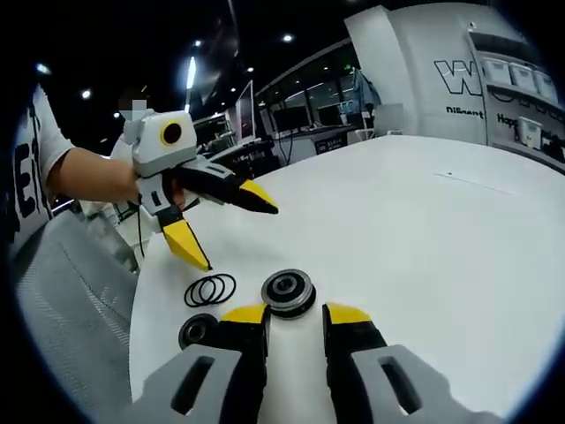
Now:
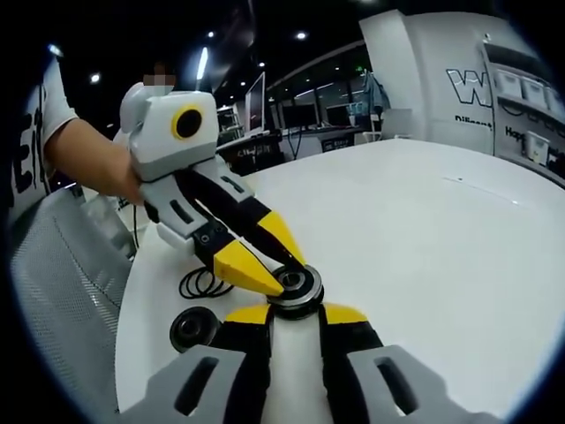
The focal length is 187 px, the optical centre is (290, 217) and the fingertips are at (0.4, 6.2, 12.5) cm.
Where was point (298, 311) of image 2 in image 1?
[292, 312]
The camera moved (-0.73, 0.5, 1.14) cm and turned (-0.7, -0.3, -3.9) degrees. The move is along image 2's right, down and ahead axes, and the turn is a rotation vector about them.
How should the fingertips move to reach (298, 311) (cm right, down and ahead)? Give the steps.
In image 1: (292, 312)
Lens distortion: small
Without the rotation = (292, 312) rotated by (0.7, 0.3, 3.9) degrees = (287, 309)
Shift in x = 287 - 298 = -11 px
Pixels from centre = 287 - 290 = -3 px
Depth = (focal length * move right - pixels from centre * move ahead) / shift = (187 * (-0.73) - (-3) * 1.14) / (-11) = (-136.51 - (-3.42)) / (-11) = -133.09 / (-11) = 12.1 cm
Right of the camera: about 0.5 cm
Down from the camera: about 6.7 cm
From the fingertips = (right, down, depth) - fingertips = (0.5, 6.7, 12.1) - (0.4, 6.2, 12.5) = (0.1, 0.5, -0.4) cm
Between the fingers? yes
